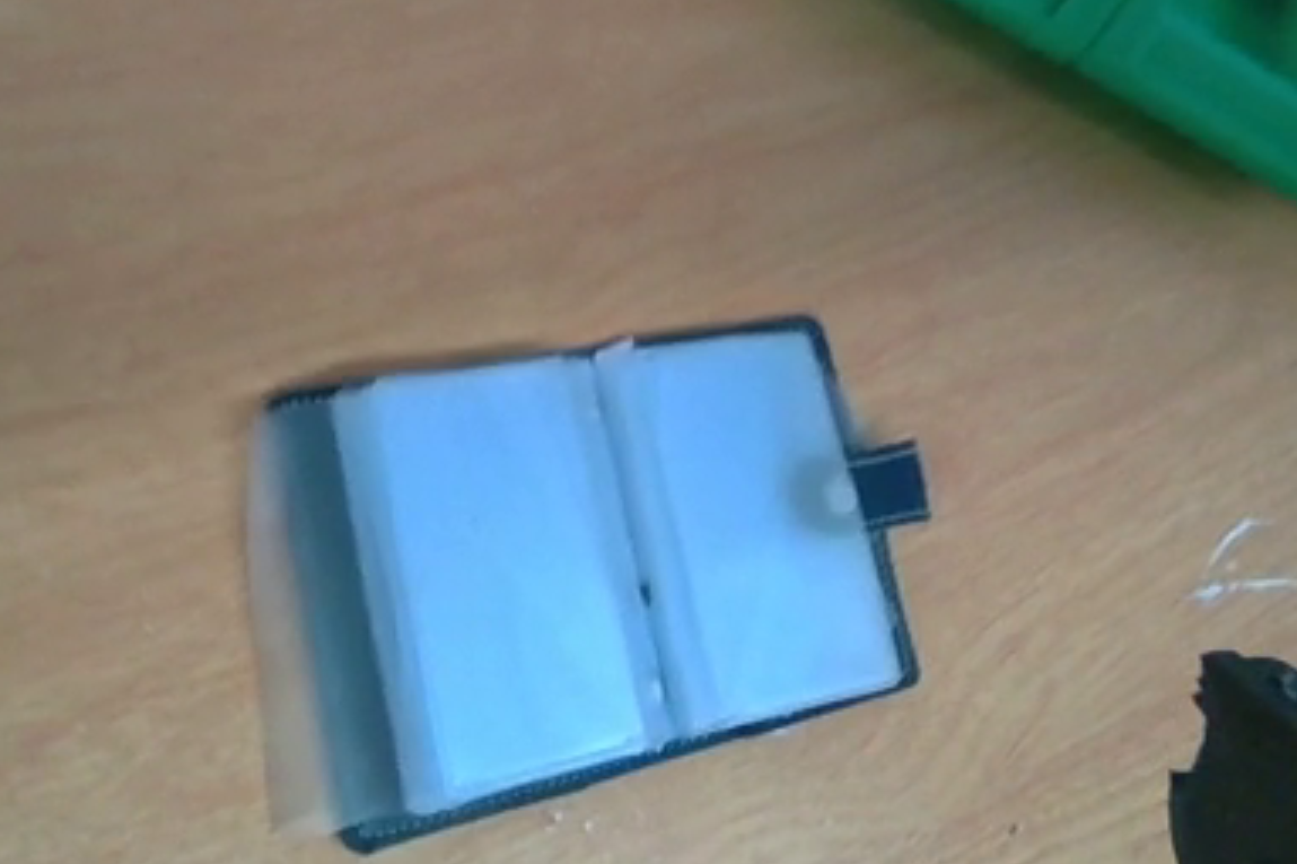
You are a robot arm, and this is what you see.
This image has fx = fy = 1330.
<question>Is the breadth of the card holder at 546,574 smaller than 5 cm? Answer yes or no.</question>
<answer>no</answer>
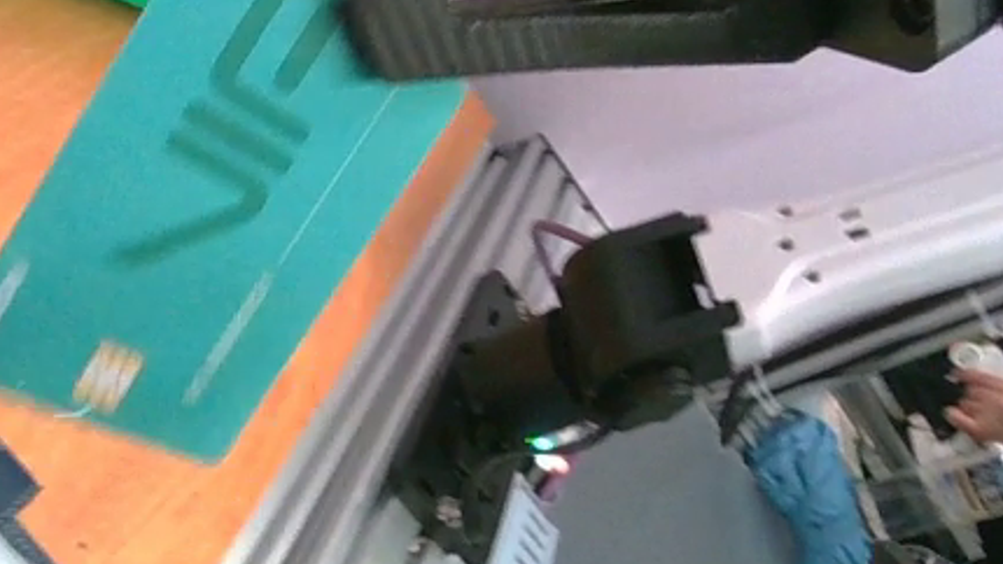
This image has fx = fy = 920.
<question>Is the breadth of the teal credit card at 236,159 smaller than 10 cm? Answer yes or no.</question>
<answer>yes</answer>
